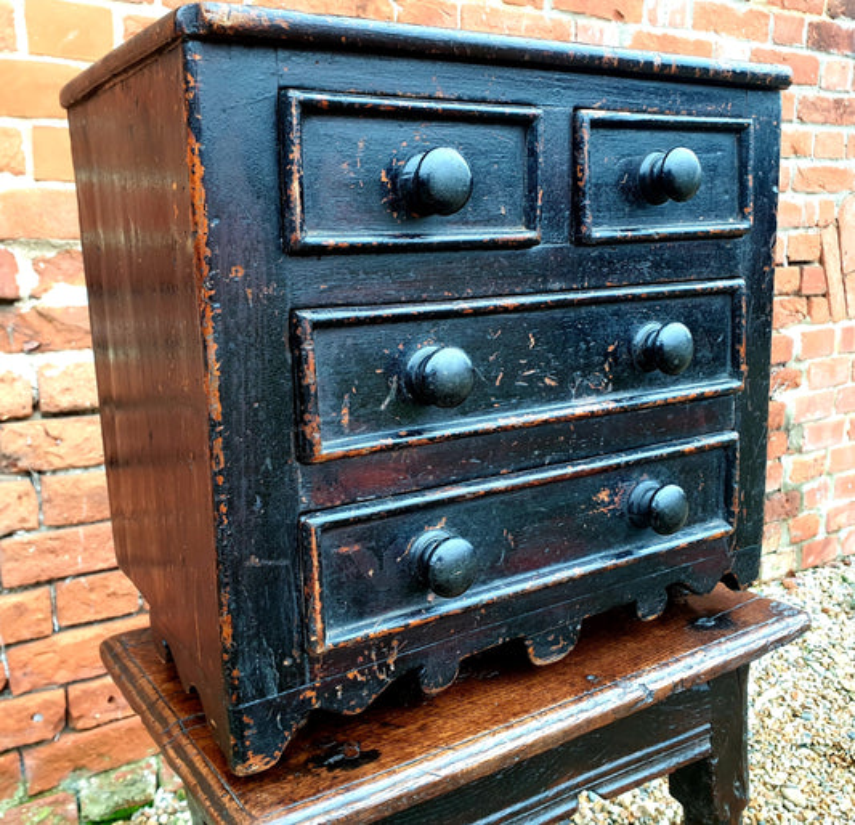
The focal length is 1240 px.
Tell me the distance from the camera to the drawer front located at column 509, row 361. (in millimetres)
950mm.

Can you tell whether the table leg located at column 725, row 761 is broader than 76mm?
No

